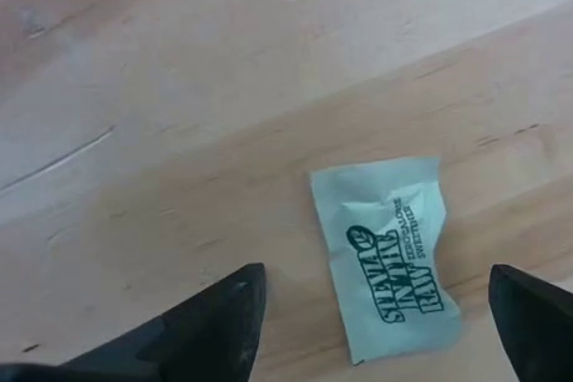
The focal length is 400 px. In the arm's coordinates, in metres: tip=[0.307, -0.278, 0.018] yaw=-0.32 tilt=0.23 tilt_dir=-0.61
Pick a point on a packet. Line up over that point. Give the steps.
Packet: pixel (379, 202)
Going straight down, the gripper lands at: (376, 277)
Offset right in the image ≈ 0.000 m
Offset up in the image ≈ 0.021 m
Image right, in the arm's axes = (cos(yaw), sin(yaw)) = (cos(-0.32), sin(-0.32)) = (0.949, -0.315)
Image up, in the arm's axes = (-sin(yaw), cos(yaw)) = (0.315, 0.949)
Move = offset right * image right + offset up * image up = 0.000 * (0.949, -0.315) + 0.021 * (0.315, 0.949) = (0.007, 0.020) m
Target = tip + move = (0.307, -0.278) + (0.007, 0.020) = (0.314, -0.258) m
Length of the move = sqrt(0.007^2 + 0.020^2) = 0.021 m
Lined up before the move (within 0.02 m)? 0.021 >= 0.02, so no
